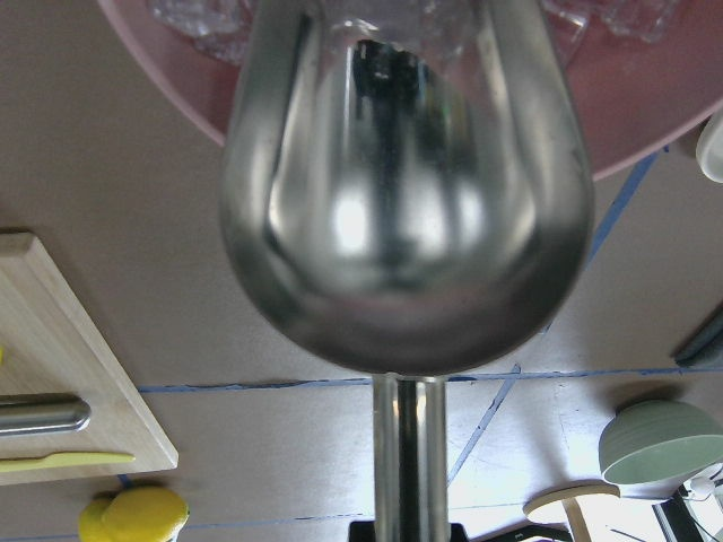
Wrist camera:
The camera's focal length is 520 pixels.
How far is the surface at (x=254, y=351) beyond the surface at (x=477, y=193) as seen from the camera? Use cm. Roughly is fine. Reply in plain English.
Behind the surface at (x=477, y=193), at a greater camera distance, sits the surface at (x=254, y=351), by 31 cm.
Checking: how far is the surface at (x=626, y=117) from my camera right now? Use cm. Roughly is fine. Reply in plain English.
The surface at (x=626, y=117) has a depth from the camera of 19 cm.
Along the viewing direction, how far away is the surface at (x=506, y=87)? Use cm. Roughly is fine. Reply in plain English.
The camera's distance to the surface at (x=506, y=87) comes out to 11 cm.
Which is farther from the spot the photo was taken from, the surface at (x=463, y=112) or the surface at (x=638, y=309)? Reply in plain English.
As for the surface at (x=463, y=112) and the surface at (x=638, y=309), the farther away is the surface at (x=638, y=309).
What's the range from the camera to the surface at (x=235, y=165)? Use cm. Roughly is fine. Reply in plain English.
From the lens, the surface at (x=235, y=165) is about 12 cm away.
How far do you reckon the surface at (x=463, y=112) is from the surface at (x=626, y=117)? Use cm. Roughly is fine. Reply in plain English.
distance from the surface at (x=463, y=112) to the surface at (x=626, y=117) is roughly 12 cm
